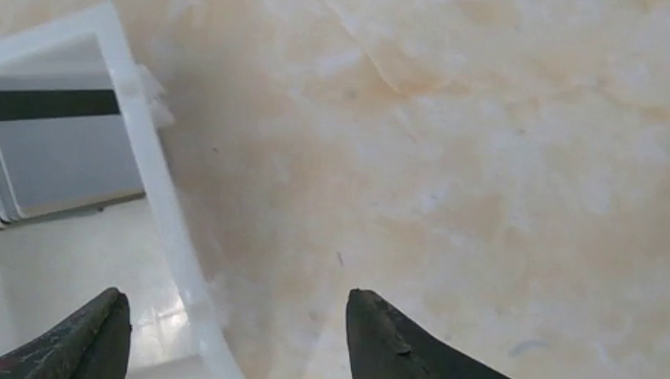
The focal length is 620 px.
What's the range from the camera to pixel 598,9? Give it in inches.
approx. 13.0 inches
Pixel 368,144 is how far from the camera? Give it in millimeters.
approx. 316 millimeters
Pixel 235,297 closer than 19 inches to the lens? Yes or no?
yes
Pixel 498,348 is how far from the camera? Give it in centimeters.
approx. 32.0 centimeters
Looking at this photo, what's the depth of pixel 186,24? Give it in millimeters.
approx. 308 millimeters
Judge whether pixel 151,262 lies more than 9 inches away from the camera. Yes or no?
yes
